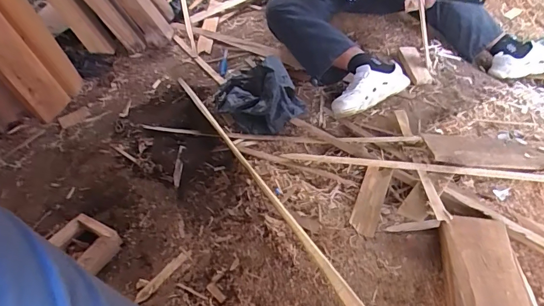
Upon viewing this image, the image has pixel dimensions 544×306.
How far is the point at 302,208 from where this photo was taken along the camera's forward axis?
0.92 metres

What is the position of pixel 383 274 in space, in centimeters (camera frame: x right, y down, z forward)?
(21.9, 23.8, 78.7)

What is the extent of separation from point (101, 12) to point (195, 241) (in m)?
1.24

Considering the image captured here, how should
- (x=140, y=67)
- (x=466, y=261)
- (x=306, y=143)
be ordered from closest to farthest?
1. (x=466, y=261)
2. (x=306, y=143)
3. (x=140, y=67)

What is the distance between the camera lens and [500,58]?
135.9 centimetres

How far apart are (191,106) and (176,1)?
0.94 metres

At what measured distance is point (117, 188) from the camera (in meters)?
1.06

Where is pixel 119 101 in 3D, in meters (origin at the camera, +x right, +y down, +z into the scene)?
(-0.523, -0.177, 1.383)

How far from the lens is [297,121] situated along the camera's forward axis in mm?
1139

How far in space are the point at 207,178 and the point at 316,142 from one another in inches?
12.15

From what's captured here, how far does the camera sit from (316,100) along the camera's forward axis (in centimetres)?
127.3

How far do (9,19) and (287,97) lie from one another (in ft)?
3.04

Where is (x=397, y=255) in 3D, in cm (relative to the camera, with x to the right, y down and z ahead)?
(25.6, 20.8, 82.0)

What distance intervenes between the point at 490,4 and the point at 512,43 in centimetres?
42.4

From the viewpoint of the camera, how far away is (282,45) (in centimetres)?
157.1

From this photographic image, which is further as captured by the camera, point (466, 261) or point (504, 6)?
point (504, 6)

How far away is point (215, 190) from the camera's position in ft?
3.30

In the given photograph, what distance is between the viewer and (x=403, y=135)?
1074 mm

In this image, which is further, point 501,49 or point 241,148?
point 501,49

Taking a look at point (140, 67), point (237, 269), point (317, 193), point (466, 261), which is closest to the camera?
point (466, 261)

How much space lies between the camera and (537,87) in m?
1.37

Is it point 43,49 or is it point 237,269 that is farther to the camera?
point 43,49

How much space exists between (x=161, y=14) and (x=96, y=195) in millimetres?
1109
